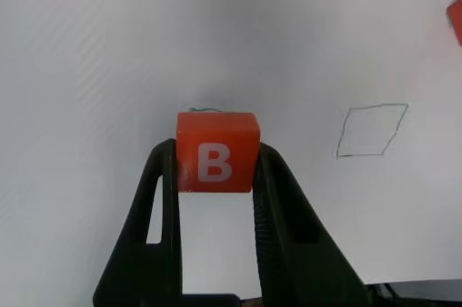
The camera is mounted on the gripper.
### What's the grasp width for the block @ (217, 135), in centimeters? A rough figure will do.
3 cm.

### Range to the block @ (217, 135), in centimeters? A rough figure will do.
11 cm.

